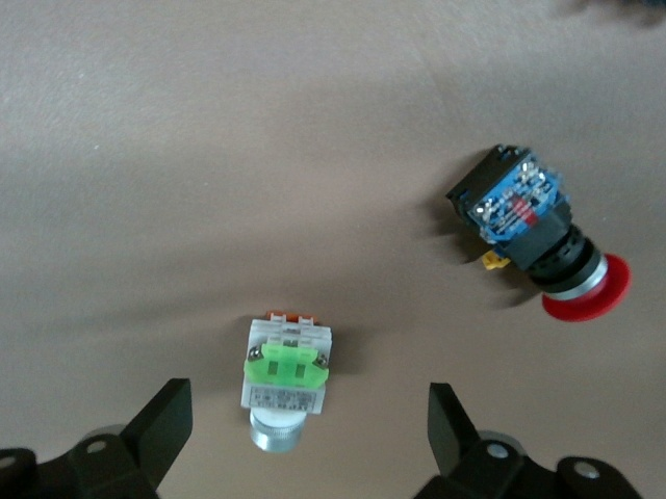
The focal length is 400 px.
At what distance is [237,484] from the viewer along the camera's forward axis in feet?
0.768

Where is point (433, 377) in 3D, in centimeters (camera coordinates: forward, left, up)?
(21.8, -5.3, -6.7)

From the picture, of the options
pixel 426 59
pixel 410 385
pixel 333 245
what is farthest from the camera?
pixel 410 385

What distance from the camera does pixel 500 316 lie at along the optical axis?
207mm

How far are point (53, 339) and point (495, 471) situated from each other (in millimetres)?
198

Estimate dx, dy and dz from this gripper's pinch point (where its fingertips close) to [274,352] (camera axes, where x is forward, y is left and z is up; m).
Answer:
(0.010, 0.017, 0.019)

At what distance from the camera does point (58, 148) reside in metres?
0.161

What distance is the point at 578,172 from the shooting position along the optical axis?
0.182m

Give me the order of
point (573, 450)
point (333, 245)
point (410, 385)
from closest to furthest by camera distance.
point (333, 245)
point (410, 385)
point (573, 450)

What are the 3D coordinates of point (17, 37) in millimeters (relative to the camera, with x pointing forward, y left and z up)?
(147, 117, 79)

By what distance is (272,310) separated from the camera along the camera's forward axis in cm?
19.6

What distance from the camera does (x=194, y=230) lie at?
17.8cm

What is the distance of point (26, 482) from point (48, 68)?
14.1 cm

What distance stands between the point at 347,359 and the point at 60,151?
6.27 inches

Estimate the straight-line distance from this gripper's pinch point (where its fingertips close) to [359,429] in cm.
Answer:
7.7

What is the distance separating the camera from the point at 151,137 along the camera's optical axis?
16.3cm

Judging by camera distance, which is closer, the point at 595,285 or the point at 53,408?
the point at 595,285

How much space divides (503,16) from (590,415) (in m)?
0.222

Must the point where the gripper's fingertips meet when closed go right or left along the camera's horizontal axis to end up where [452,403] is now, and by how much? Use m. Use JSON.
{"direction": "right", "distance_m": 0.048}

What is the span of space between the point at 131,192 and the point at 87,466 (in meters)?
0.110

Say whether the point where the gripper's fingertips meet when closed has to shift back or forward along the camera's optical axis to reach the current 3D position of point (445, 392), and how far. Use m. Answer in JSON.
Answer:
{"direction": "back", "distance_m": 0.024}

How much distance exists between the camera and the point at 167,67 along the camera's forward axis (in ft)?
0.506

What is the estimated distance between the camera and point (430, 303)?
20.1 centimetres

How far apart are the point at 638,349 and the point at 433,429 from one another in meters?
0.156

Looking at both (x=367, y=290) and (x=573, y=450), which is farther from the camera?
(x=573, y=450)

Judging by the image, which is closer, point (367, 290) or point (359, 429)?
point (367, 290)

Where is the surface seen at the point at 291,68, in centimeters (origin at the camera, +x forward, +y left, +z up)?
(15.8, 1.7, 7.3)
